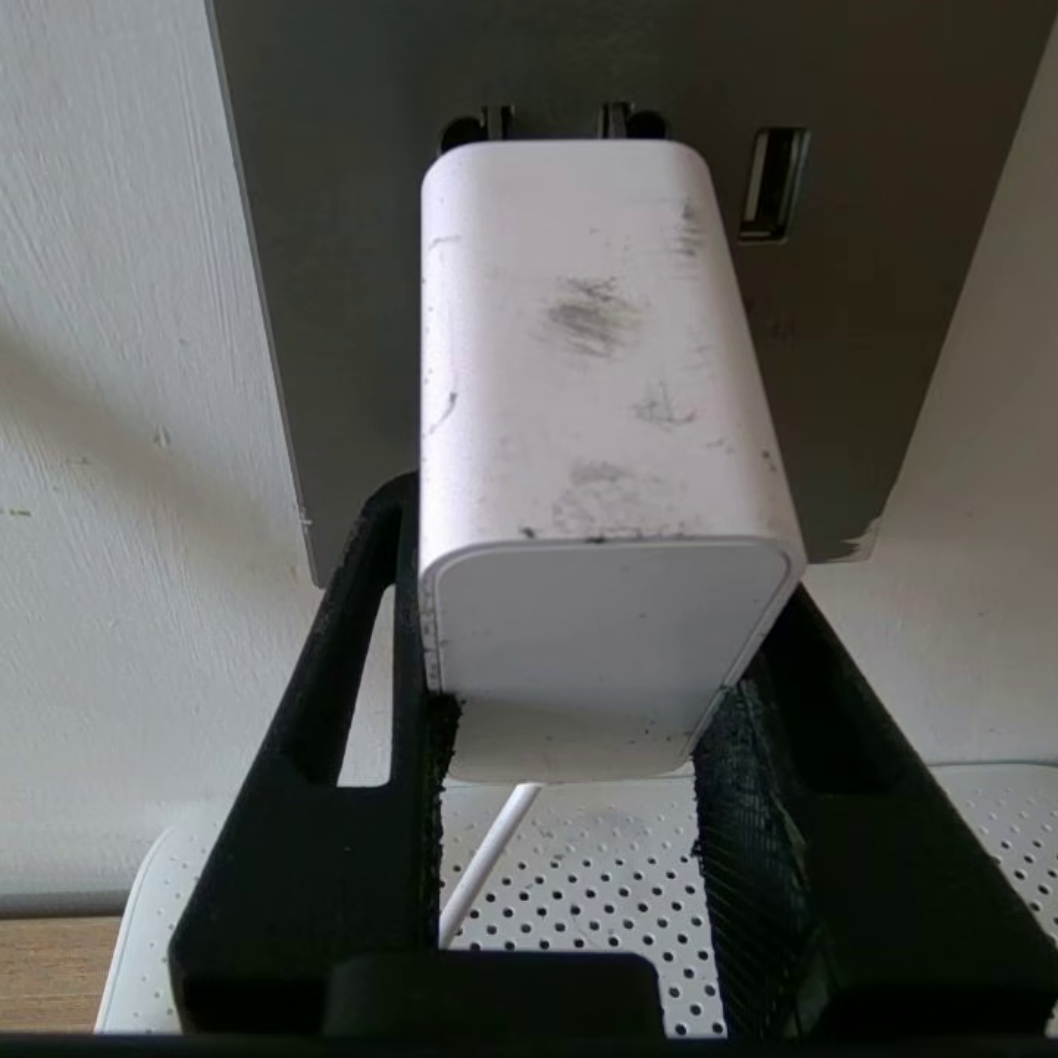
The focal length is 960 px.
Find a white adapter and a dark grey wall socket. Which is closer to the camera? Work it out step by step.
White adapter: at (612, 548), depth ≈ 7.4 cm
Dark grey wall socket: at (847, 105), depth ≈ 10.2 cm
Comparison: 7.4 < 10.2
Answer: white adapter
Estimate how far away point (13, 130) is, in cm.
11.1
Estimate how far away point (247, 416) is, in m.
0.139
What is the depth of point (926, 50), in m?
0.099
